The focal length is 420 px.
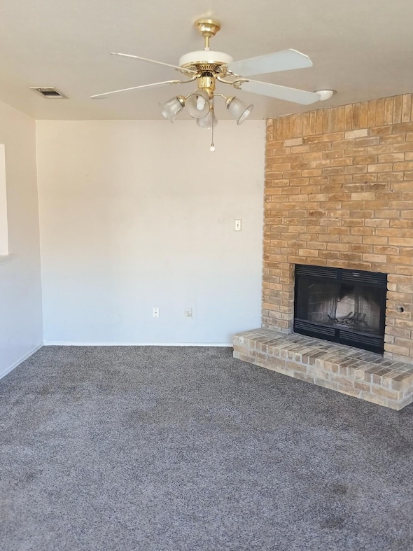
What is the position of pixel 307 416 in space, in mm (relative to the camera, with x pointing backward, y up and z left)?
(-2837, -966, -692)

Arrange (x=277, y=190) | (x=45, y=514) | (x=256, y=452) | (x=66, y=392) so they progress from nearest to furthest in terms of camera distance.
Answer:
(x=45, y=514)
(x=256, y=452)
(x=66, y=392)
(x=277, y=190)

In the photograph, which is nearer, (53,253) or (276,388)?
(276,388)

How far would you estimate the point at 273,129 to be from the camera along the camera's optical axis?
398 centimetres

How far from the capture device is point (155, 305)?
430 centimetres

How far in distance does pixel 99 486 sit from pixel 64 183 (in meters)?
3.01

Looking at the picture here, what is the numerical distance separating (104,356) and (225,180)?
6.85 feet

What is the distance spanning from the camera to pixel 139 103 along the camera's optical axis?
343 cm

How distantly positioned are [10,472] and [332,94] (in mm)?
3293

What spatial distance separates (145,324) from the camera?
4342 mm

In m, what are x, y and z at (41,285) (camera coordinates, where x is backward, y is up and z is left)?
(-4.29, -0.10, 1.70)

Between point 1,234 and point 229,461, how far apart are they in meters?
2.70

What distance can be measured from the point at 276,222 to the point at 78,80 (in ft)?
7.01

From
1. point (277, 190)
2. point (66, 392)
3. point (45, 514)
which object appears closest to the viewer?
point (45, 514)

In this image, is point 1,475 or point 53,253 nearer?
point 1,475

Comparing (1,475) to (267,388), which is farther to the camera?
(267,388)

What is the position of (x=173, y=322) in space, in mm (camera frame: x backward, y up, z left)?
(-4324, -488, 345)

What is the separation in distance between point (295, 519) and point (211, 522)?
1.25 ft

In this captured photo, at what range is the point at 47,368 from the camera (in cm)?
373

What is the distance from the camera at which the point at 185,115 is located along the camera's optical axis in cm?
381

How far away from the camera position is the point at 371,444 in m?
2.48

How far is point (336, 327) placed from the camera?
3796 millimetres

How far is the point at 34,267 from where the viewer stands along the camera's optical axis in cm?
414
